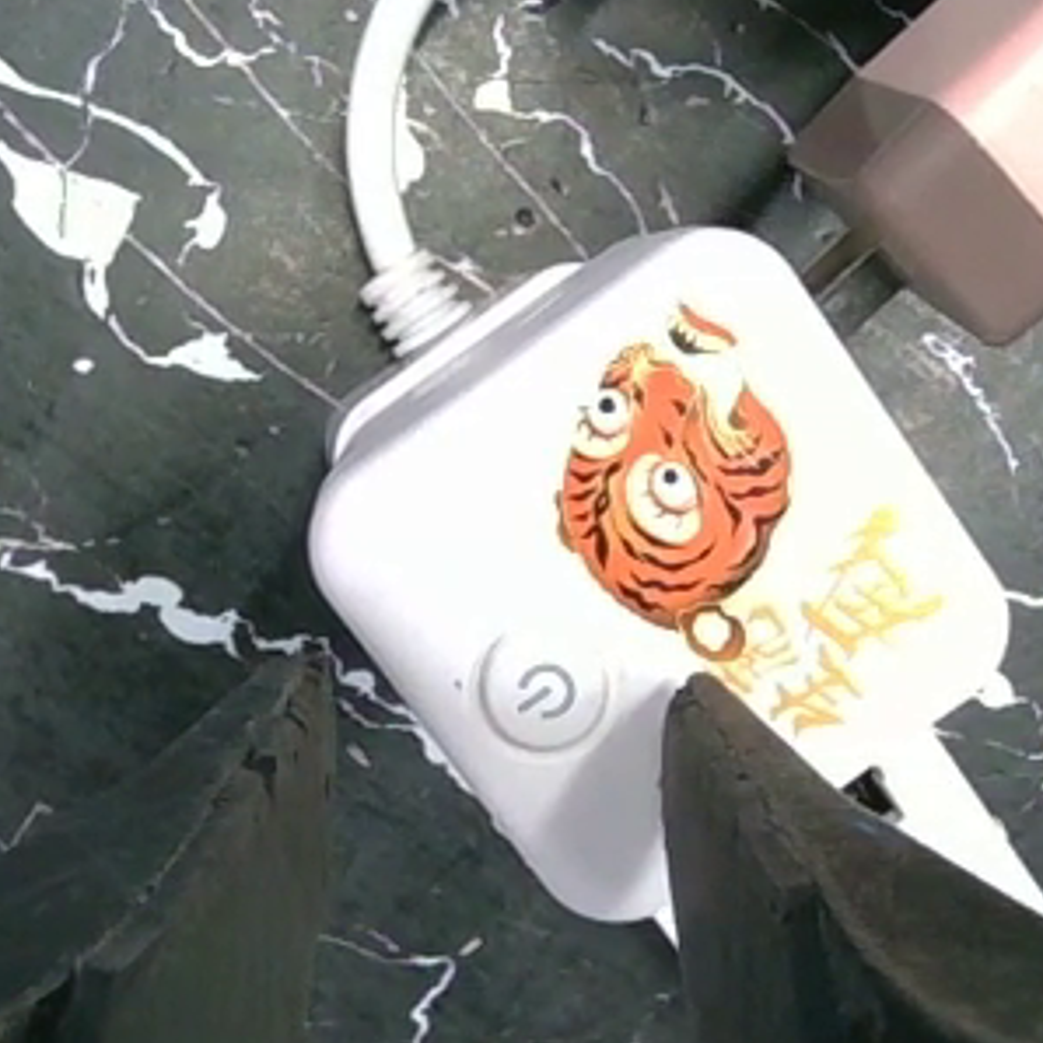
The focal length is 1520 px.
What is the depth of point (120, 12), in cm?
22.4
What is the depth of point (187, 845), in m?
0.10
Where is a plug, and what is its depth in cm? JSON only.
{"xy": [971, 152], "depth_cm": 15.3}
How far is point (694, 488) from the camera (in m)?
0.15
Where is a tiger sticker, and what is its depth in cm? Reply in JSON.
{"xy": [680, 449], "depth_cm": 14.8}
